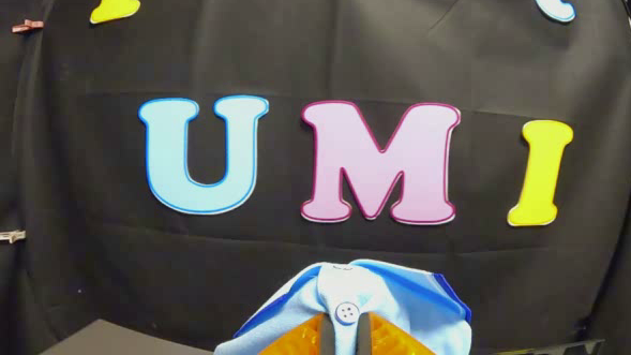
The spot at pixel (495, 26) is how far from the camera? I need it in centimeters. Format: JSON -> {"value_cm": 71}
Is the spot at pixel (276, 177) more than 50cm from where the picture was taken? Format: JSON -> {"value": true}
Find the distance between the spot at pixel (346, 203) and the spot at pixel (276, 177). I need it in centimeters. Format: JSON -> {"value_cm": 17}
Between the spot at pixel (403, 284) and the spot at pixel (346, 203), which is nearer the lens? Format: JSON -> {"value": "spot at pixel (403, 284)"}
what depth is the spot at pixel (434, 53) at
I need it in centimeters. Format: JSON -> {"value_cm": 74}
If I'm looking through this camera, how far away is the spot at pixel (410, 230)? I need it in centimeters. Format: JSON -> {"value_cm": 78}
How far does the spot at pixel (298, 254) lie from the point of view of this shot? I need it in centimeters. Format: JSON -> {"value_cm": 81}
